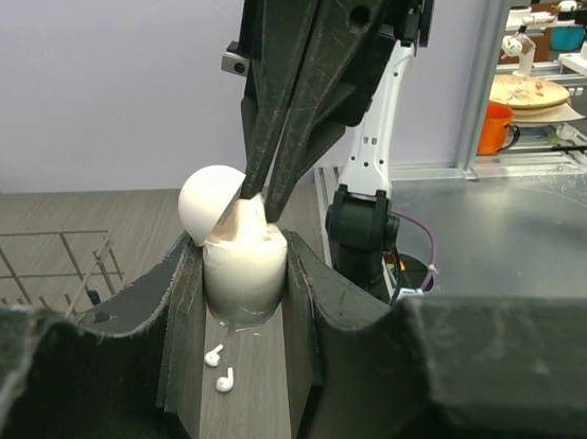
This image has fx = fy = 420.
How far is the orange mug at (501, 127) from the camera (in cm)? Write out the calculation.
Actual size ≈ 9.5 cm
Opposite edges: (496, 153), (506, 106)
Size in the image = √((506 − 496)² + (153 − 106)²) = 48 px
Depth = focal length × actual size ÷ size in the image = 420 × 9.5 ÷ 48 = 83.1 cm
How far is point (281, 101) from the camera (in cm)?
15.3
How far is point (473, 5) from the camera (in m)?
0.669
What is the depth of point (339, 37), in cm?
15.1
